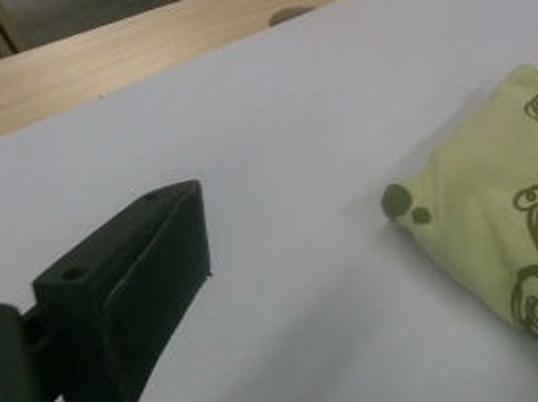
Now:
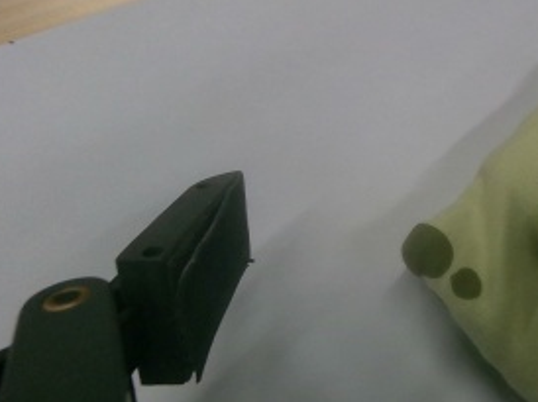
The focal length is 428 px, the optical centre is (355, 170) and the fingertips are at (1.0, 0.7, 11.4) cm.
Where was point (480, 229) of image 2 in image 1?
[429, 186]
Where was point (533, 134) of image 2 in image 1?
[461, 131]
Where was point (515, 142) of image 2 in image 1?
[449, 136]
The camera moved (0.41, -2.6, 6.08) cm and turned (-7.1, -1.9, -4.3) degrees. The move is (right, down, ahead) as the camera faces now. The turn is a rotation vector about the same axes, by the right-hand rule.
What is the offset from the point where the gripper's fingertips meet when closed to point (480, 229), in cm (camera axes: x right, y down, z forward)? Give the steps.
Same point in image 1: (429, 186)
Lens distortion: small
With the camera's turn undone = (429, 186) rotated by (7.1, 1.9, 4.3) degrees = (444, 139)
Parallax in y = 139 − 229 = -90 px
Pixels from centre = 139 − 170 = -31 px
Depth = (focal length × move down − pixels from centre × move ahead) ÷ parallax = (428 × (-2.6) − (-31) × 6.08) ÷ (-90) = (-1112.8 − (-188.48)) ÷ (-90) = -924.32 ÷ (-90) = 10.3 cm
Right of the camera = (x − centre x) × depth ÷ focal length = (480 − 355) × 10.3 ÷ 428 = 3.0 cm
Down from the camera = (y − centre y) × depth ÷ focal length = (229 − 170) × 10.3 ÷ 428 = 1.4 cm
Offset = (right, down, depth) − fingertips = (3.0, 1.4, 10.3) − (1.0, 0.7, 11.4) = (2.0, 0.7, -1.1) cm
Between the fingers? maybe
